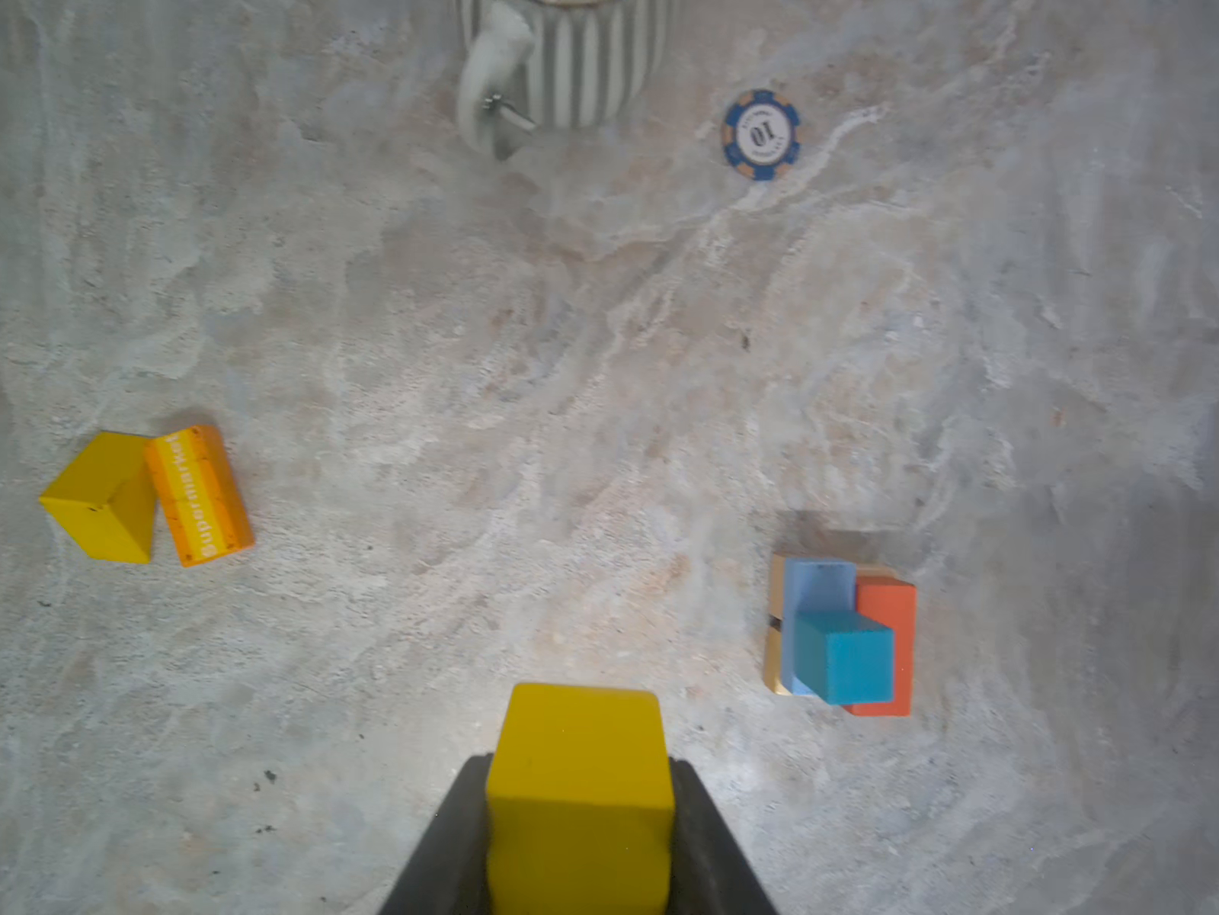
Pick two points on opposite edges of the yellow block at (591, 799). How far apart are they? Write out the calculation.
Physical size: about 2.8 cm
Opposite edges: (487, 799), (673, 799)
Size in the image = 673 - 487 = 186 px
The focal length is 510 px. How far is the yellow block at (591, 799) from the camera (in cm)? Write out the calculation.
Depth = focal length * physical size / size in the image = 510 * 2.8 / 186 = 7.7 cm
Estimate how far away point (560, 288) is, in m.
0.259
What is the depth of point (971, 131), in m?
0.267
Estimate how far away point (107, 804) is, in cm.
25.9
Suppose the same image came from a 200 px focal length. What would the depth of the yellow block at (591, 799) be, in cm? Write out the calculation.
Depth = focal length * physical size / size in the image = 200 * 2.8 / 186 = 3.0 cm
